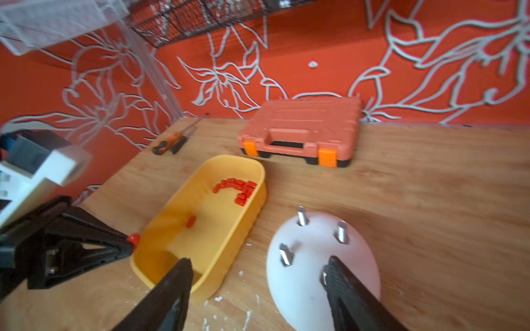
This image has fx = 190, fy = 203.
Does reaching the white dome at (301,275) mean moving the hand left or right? right
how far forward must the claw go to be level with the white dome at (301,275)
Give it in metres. 0.045
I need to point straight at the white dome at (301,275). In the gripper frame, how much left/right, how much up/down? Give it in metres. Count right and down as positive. [0.037, 0.074]
